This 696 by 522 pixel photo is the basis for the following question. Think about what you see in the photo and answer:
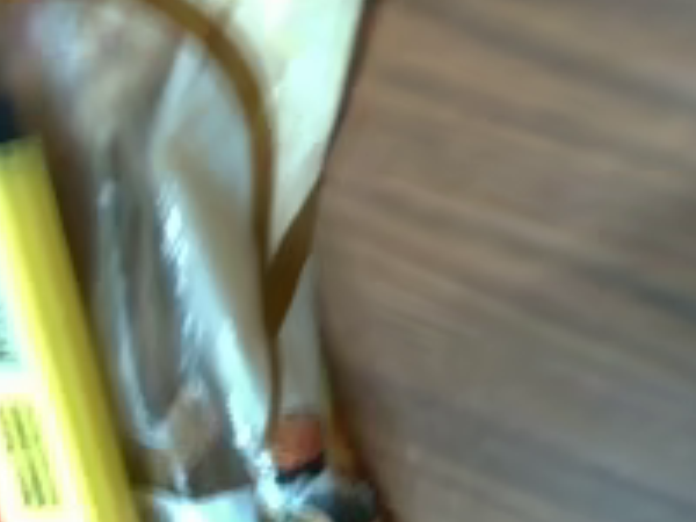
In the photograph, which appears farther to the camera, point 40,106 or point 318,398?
point 318,398

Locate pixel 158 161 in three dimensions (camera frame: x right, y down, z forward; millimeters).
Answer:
(-31, -16, 190)

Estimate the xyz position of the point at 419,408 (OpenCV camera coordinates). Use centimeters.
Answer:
(1.3, 2.8, 21.0)

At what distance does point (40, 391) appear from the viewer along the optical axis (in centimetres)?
18.7

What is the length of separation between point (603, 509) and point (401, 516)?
43 mm

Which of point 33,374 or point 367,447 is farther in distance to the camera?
point 367,447

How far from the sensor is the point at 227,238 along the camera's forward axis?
20.1cm

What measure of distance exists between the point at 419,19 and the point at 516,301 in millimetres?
50

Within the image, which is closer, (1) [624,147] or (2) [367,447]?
(1) [624,147]

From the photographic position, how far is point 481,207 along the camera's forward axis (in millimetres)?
193

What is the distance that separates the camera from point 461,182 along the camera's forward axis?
194 mm

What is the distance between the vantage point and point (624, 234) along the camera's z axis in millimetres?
180

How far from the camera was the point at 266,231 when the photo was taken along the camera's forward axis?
0.208 m

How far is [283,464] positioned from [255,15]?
0.260ft

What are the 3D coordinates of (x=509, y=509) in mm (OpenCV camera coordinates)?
(30, 46, 205)

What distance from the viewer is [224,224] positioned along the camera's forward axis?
20.1 cm

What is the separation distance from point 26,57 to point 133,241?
0.034 m

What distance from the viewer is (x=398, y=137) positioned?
19.8 centimetres

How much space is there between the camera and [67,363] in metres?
0.188

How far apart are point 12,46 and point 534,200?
0.089 meters

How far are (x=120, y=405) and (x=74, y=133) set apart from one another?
0.154 feet
